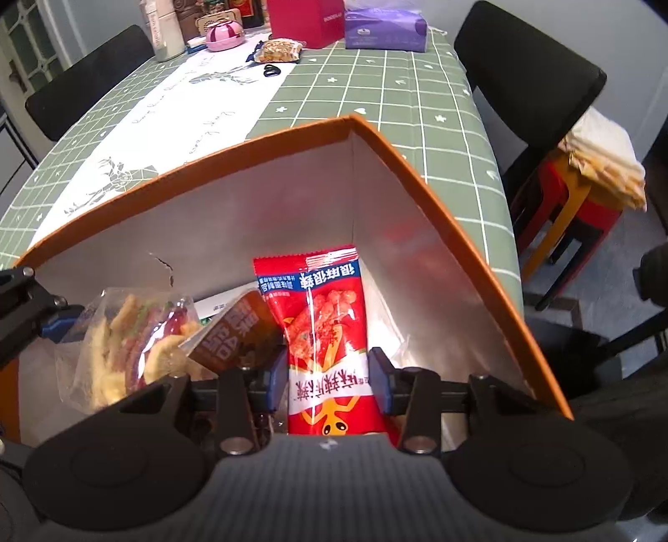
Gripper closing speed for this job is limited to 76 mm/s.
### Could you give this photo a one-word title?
Snacks

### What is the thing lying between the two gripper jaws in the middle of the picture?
It is a shiny red snack packet with a blue and white label.

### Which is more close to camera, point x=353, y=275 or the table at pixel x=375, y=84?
point x=353, y=275

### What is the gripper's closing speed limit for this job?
76 mm/s

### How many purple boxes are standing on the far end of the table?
There is one purple box.

